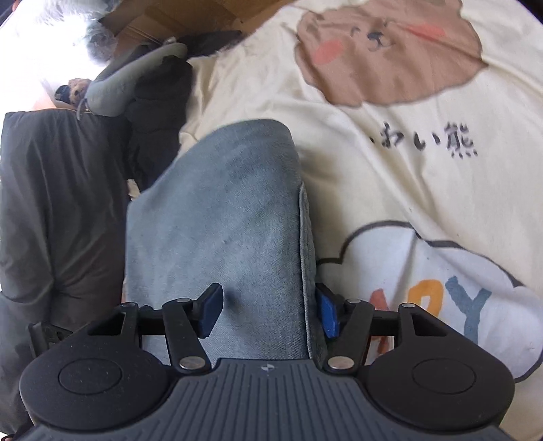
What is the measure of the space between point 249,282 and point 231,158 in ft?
0.254

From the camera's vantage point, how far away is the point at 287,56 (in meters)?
0.247

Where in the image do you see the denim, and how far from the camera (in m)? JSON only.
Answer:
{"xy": [217, 221], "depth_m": 0.151}

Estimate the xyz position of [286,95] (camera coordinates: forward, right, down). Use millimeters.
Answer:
(229, 14, -138)

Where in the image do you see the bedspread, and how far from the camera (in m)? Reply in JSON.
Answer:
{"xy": [424, 190], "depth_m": 0.133}

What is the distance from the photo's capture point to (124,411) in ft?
0.116

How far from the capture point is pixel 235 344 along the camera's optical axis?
0.416ft

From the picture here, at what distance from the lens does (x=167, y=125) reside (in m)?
0.380

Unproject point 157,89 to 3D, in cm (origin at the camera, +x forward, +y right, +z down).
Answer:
(36.7, -20.4, -25.4)

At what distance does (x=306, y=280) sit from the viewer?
0.114 metres

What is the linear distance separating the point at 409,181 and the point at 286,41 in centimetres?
25.3

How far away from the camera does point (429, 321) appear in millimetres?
71

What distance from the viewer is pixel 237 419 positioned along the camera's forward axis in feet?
0.130

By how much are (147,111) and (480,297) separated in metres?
0.516

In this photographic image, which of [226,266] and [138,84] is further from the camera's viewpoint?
[138,84]

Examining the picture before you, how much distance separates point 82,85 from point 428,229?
79.4 cm

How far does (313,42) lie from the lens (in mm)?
222

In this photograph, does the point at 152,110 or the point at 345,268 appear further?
the point at 152,110

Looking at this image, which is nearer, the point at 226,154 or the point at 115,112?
the point at 226,154
